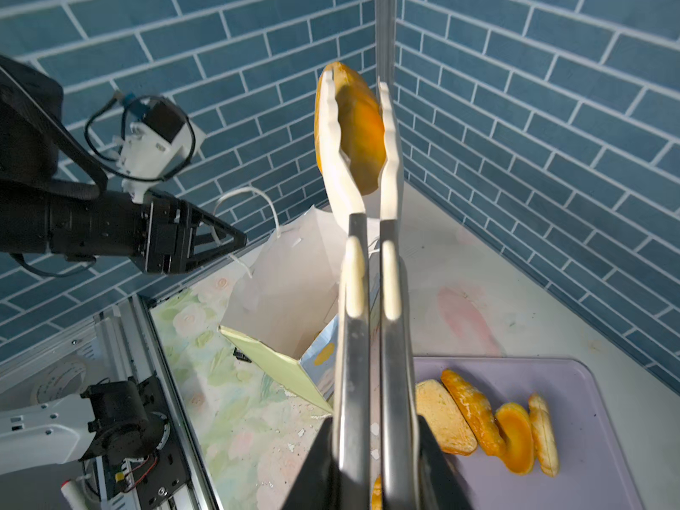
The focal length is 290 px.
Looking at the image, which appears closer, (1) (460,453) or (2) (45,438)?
(2) (45,438)

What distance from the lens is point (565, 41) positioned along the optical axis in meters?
0.396

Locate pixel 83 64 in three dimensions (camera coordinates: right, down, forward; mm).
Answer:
(-353, -248, 455)

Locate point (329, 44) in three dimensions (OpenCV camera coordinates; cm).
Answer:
(-1.8, -41.1, 62.6)

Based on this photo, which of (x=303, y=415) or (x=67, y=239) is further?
(x=303, y=415)

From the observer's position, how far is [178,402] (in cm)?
57.3

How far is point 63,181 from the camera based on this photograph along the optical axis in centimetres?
23.7

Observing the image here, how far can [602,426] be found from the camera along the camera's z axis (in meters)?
0.436

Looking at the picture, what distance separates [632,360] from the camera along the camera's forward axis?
49.4 centimetres

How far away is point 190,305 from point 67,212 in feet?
1.580

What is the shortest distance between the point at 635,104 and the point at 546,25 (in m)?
0.166

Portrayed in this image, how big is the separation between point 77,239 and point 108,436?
0.308 meters

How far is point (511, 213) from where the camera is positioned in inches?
23.55

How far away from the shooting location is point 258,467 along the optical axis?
481 mm

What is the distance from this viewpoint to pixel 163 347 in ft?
2.076

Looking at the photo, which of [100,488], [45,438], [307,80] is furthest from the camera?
[307,80]

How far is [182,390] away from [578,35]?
2.783 ft

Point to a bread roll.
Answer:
(361, 132)
